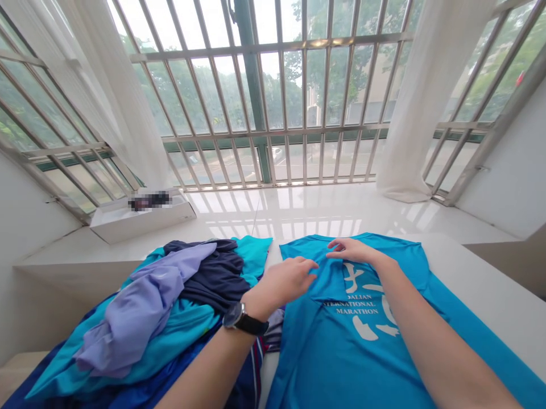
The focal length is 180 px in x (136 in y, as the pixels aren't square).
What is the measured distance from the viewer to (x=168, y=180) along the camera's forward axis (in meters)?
1.116

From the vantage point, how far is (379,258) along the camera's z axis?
34.0 cm

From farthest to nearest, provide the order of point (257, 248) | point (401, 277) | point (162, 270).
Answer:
point (257, 248) → point (162, 270) → point (401, 277)

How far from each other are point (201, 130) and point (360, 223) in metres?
1.356

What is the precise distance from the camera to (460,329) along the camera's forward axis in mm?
282

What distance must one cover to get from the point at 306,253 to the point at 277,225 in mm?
1001

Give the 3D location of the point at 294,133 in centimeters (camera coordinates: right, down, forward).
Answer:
(11.4, -49.8, 92.3)

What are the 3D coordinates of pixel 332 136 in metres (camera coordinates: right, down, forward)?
(0.331, -0.496, 0.950)

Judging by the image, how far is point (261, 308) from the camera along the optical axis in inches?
9.67

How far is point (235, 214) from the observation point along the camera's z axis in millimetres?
1454

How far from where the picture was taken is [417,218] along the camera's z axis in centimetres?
101.0

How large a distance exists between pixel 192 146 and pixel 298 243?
93.0 cm

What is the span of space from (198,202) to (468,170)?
4.947 feet

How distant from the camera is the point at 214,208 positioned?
4.565ft

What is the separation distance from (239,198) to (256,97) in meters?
0.784

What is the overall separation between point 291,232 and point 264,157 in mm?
848

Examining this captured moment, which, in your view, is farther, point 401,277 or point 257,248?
point 257,248

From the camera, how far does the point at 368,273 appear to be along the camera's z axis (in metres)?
0.411

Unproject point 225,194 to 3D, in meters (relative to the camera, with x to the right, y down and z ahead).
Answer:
(-0.338, -0.092, 1.277)

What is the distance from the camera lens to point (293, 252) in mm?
504

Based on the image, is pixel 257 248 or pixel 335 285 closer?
pixel 335 285

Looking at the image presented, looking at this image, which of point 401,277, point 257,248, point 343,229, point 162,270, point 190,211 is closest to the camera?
point 401,277
